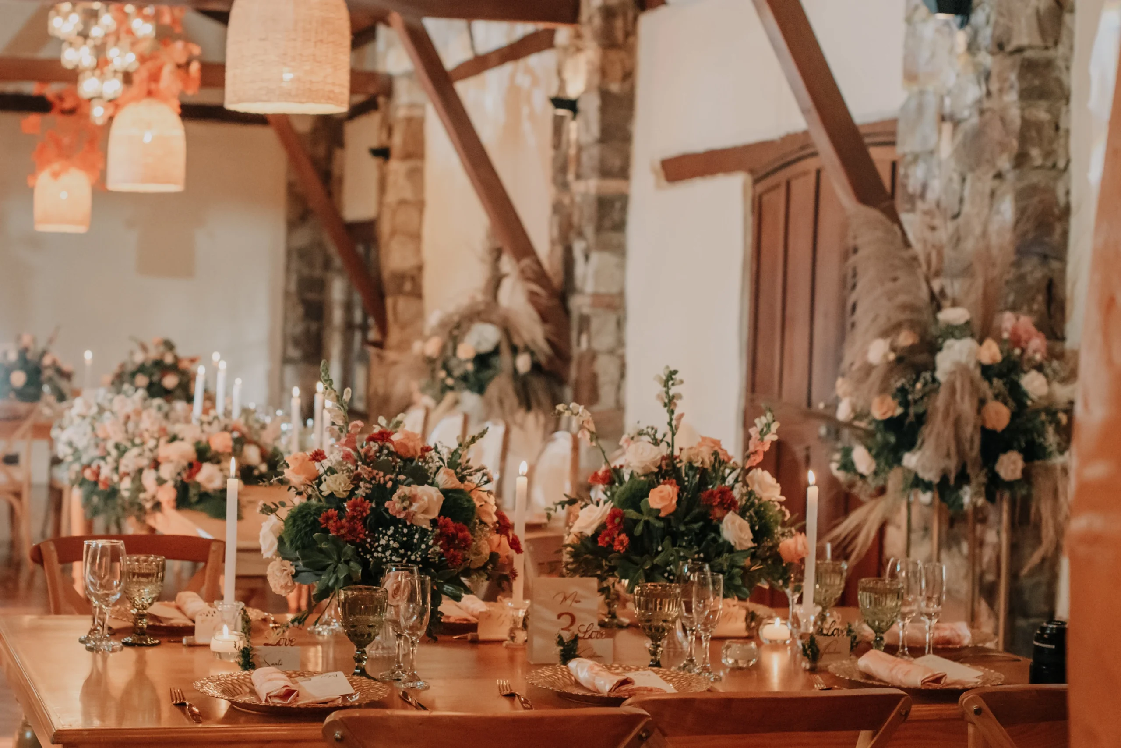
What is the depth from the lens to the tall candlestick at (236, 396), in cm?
552.0
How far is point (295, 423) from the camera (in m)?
4.068
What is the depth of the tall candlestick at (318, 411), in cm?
335.4
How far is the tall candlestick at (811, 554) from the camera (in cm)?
259.0
